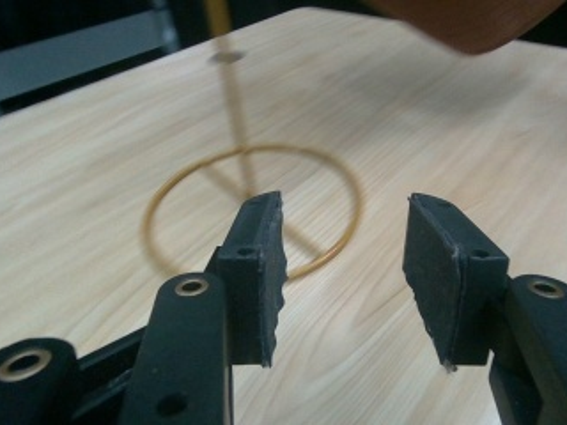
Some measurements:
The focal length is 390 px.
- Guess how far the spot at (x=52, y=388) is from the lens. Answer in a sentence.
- The distance between the lens and the spot at (x=52, y=388) is 5.3 cm.
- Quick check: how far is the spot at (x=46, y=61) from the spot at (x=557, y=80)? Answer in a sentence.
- From the spot at (x=46, y=61) to the spot at (x=557, y=80) it is 177.8 cm.
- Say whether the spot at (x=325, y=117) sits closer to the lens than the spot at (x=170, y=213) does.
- Nope.
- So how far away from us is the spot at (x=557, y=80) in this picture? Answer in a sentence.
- The spot at (x=557, y=80) sits 40.1 cm from the camera.
